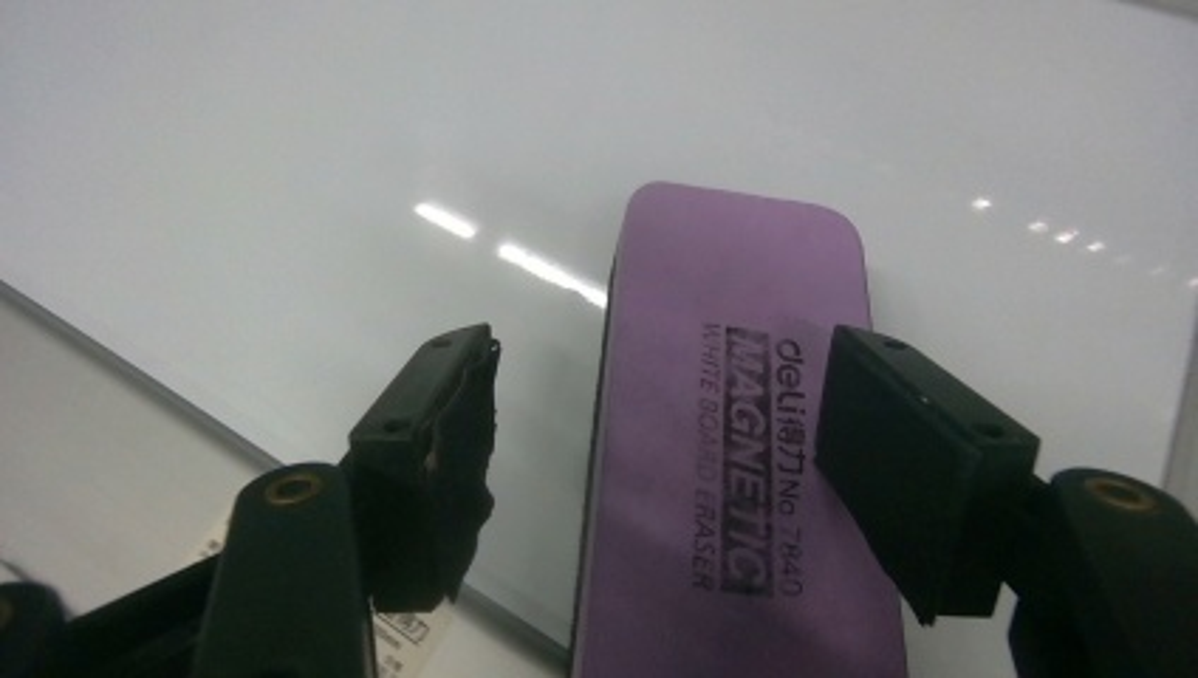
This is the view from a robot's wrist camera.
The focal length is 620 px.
Please, the length of the label located at 750,402?
4.9 centimeters
What's the camera depth reading for the label located at 750,402?
11.5 centimeters
Now find how far the label located at 750,402 is from the purple magnetic board eraser located at 733,586.
3.3 centimeters
